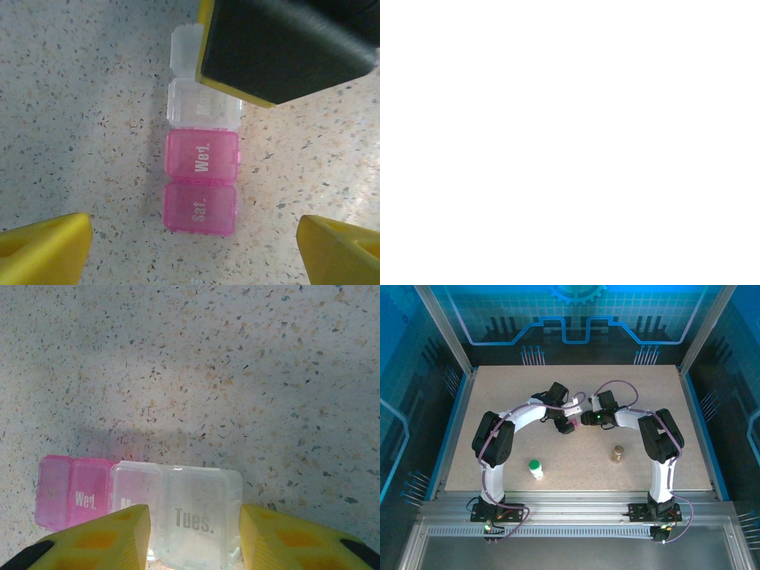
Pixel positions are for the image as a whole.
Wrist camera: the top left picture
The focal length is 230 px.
Measured from the fingertips, the pill organiser at (201,172) is 1.5 inches away.
